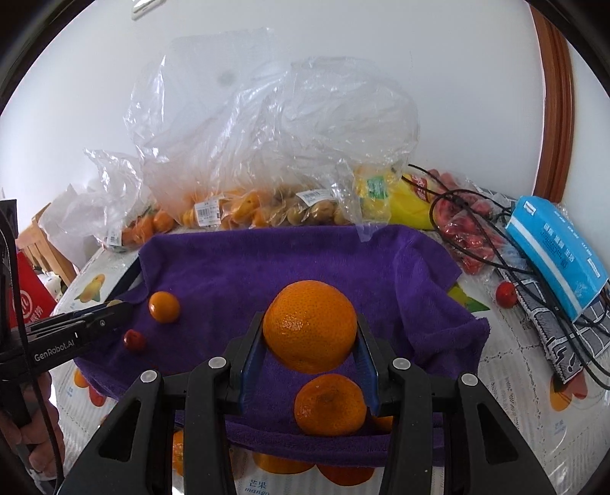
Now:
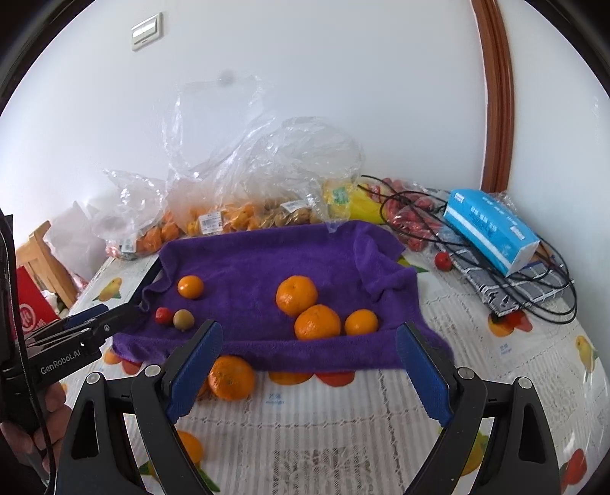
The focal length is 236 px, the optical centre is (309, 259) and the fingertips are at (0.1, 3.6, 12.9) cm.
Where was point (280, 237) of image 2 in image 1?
[291, 239]
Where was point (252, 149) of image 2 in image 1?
[258, 117]
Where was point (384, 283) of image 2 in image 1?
[441, 342]
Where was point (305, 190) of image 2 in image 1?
[330, 177]
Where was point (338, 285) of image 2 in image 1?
[368, 323]
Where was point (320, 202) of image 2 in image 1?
[350, 196]
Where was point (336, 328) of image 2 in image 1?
[359, 420]
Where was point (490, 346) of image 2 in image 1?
[545, 423]
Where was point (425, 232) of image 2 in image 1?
[487, 251]
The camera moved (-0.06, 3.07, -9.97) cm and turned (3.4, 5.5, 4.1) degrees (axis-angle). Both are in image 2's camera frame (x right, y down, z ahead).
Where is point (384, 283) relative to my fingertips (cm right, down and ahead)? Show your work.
Match in image 1: (441, 342)
Lens distortion: too large to triangulate
Depth ≈ 23.1 cm
Right of the camera ≈ 7.6 cm
Down from the camera ≈ 2.4 cm
Offset = (right, down, depth) - fingertips = (7.6, 2.4, 23.1) - (0.1, 3.6, 12.9) = (7.5, -1.2, 10.2) cm
If I closed now, would that point be between the fingertips? no
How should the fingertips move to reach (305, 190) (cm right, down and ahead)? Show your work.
Match in image 1: (330, 177)
Lens distortion: small
Corrected for the turn = (330, 177) rotated by (-3.4, -5.5, -4.1) degrees = (302, 192)
Parallax in x = 302 - 305 = -3 px, too small to triangulate
Depth ≈ 31.7 cm
Right of the camera ≈ -0.5 cm
Down from the camera ≈ -9.6 cm
Offset = (right, down, depth) - fingertips = (-0.5, -9.6, 31.7) - (0.1, 3.6, 12.9) = (-0.6, -13.2, 18.8) cm
If I closed now, would that point be between the fingertips? no
